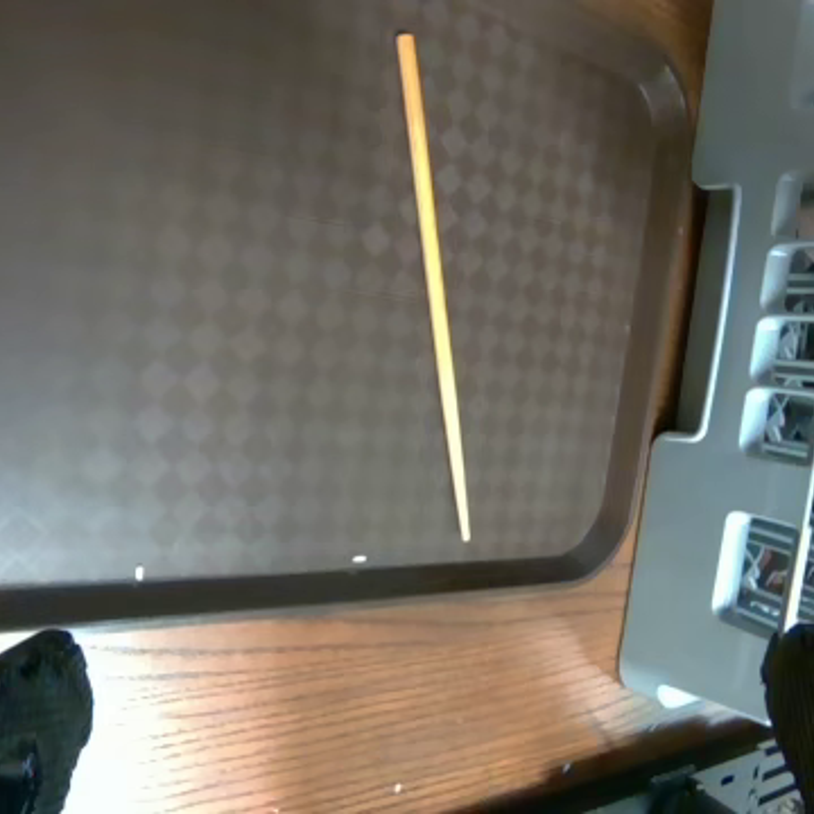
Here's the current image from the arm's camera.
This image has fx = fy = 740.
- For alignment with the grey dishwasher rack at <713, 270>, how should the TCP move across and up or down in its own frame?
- right 16.9 cm; down 4.3 cm
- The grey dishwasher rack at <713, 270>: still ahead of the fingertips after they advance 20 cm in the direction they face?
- yes
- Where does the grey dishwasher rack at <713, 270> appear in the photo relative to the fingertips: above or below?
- above
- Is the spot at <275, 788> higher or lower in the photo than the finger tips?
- lower
